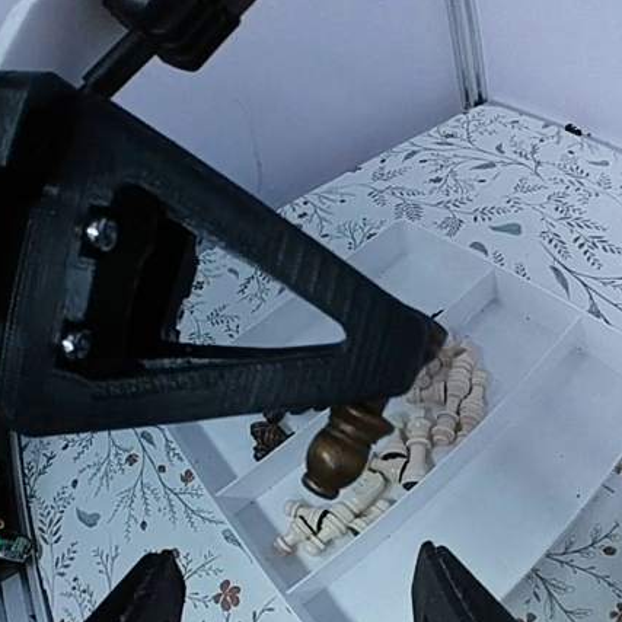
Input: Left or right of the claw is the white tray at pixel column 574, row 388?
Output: right
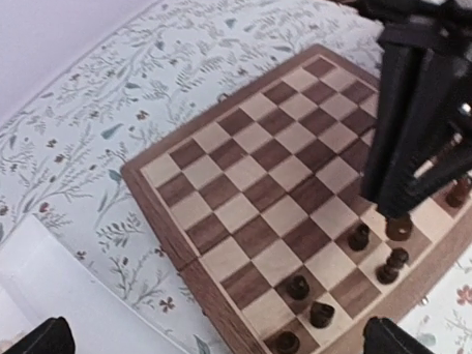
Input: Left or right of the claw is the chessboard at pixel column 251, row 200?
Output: right
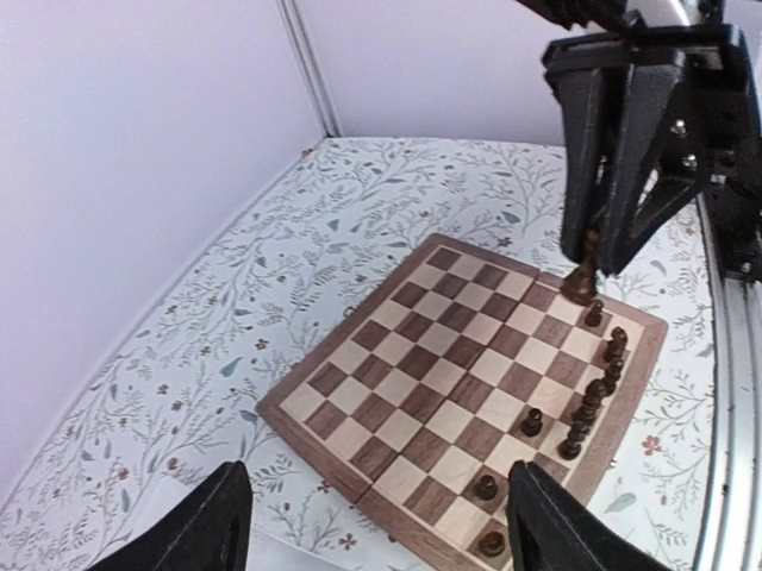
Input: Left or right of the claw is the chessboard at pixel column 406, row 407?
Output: right
